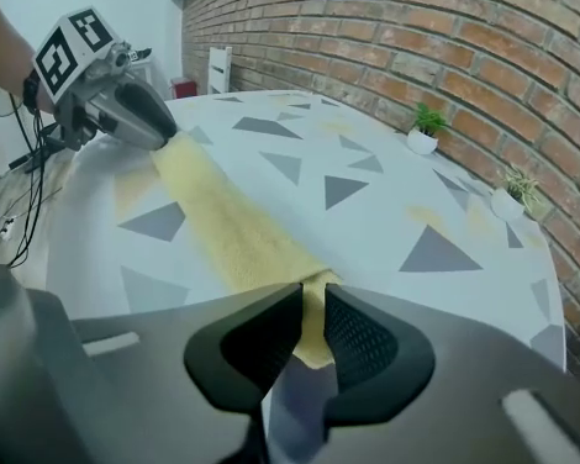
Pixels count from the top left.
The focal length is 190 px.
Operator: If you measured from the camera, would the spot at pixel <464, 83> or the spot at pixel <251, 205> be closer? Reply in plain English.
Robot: The spot at pixel <251, 205> is closest.
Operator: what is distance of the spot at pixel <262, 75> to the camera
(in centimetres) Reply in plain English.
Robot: Approximately 62.7 centimeters.
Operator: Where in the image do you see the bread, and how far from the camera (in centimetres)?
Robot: This photo doesn't show any bread.
